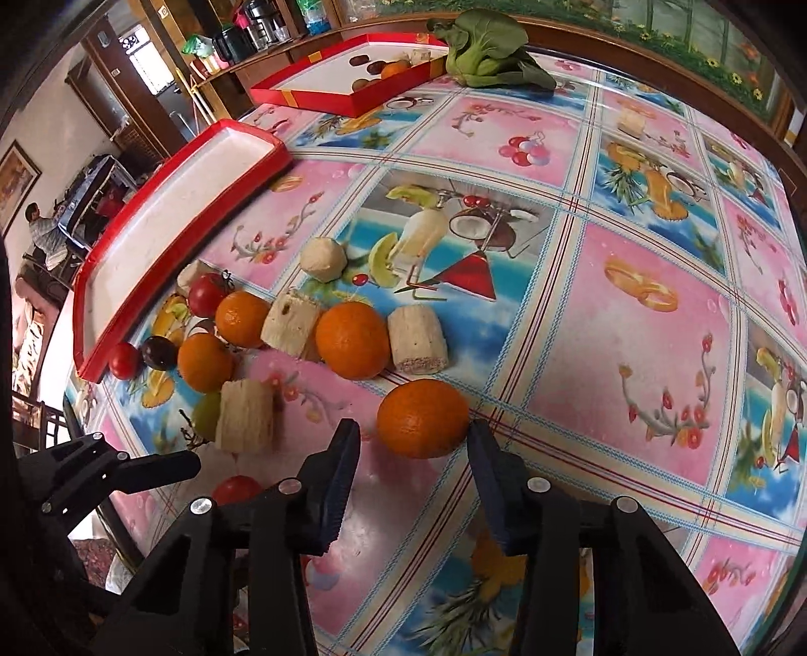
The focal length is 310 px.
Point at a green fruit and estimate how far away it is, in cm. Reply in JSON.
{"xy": [206, 413], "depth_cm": 13.7}
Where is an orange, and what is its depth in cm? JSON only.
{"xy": [421, 420], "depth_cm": 10.8}
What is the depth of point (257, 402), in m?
0.137
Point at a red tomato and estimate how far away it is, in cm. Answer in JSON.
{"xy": [239, 488], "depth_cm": 12.0}
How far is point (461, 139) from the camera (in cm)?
21.4
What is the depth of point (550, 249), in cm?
16.2
